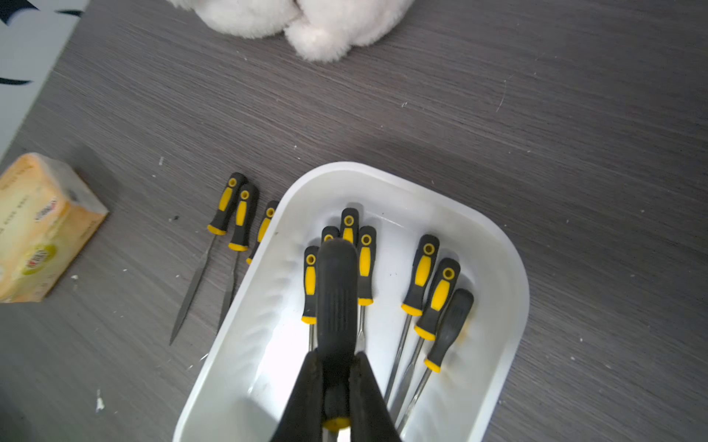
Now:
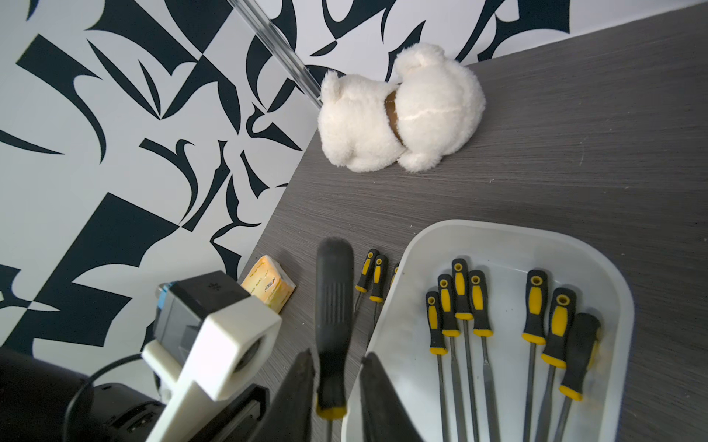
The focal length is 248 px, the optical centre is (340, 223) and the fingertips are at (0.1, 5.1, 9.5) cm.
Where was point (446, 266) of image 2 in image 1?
[333, 214]
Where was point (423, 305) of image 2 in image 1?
[300, 264]
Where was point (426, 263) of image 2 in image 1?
[309, 210]
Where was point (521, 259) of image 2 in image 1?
[417, 219]
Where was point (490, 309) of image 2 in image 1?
[374, 273]
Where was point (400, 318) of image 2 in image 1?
[271, 279]
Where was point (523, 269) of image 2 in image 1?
[417, 230]
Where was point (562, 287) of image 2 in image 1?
[449, 258]
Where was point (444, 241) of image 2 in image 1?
[335, 186]
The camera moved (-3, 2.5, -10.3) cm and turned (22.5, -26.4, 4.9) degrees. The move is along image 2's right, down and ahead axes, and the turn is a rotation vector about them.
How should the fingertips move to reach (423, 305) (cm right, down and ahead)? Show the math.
Same point in image 1: (300, 264)
Lens distortion: small
Without the rotation = (300, 264) rotated by (-22.5, 26.4, -4.9) degrees = (431, 382)
Shift in y = 382 - 305 = 77 px
Pixels from centre = 382 - 223 = 159 px
Depth = (focal length × move down - pixels from centre × move ahead) / shift = (248 × 2.5 - 159 × (-10.3)) / 77 = (620 - (-1637.7)) / 77 = 2257.7 / 77 = 29.3 cm
Right of the camera ≈ 9.9 cm
Down from the camera ≈ 9.2 cm
From the fingertips = (right, down, depth) - fingertips = (9.9, 9.2, 29.3) - (0.1, 5.1, 9.5) = (9.8, 4.1, 19.8) cm
Would the fingertips close on that exact spot? no
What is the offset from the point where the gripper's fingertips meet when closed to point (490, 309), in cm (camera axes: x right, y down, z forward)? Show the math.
Same point in image 1: (374, 273)
Lens distortion: small
Without the rotation = (374, 273) rotated by (-22.5, 26.4, -4.9) degrees = (546, 408)
Shift in y = 408 - 309 = 99 px
Pixels from centre = 408 - 223 = 185 px
Depth = (focal length × move down - pixels from centre × move ahead) / shift = (248 × 2.5 - 185 × (-10.3)) / 99 = (620 - (-1905.5)) / 99 = 2525.5 / 99 = 25.5 cm
Right of the camera ≈ 15.4 cm
Down from the camera ≈ 8.3 cm
From the fingertips = (right, down, depth) - fingertips = (15.4, 8.3, 25.5) - (0.1, 5.1, 9.5) = (15.3, 3.2, 16.0) cm
Would the fingertips close on that exact spot? no
